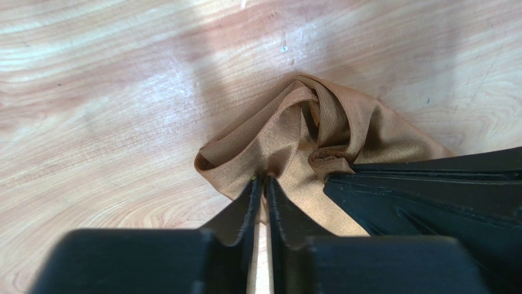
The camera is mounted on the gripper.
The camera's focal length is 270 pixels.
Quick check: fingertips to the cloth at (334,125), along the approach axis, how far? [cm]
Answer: 0.8 cm.
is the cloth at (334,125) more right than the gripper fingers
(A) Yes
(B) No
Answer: A
